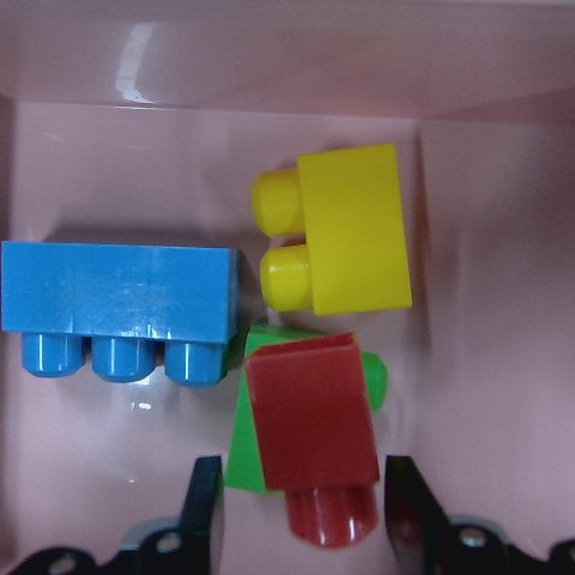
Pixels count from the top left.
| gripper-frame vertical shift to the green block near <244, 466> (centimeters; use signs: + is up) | -2.1 |
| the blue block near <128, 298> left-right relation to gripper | left |
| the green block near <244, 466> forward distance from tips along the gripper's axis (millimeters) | 61 |
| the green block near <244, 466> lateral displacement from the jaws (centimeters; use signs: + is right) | -1.9 |
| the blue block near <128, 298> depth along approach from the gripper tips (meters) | 0.069 |
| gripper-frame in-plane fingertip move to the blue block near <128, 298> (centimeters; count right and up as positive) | (-6.6, 4.6) |
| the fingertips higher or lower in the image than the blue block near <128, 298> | lower |
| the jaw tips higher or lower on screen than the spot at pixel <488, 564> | higher |
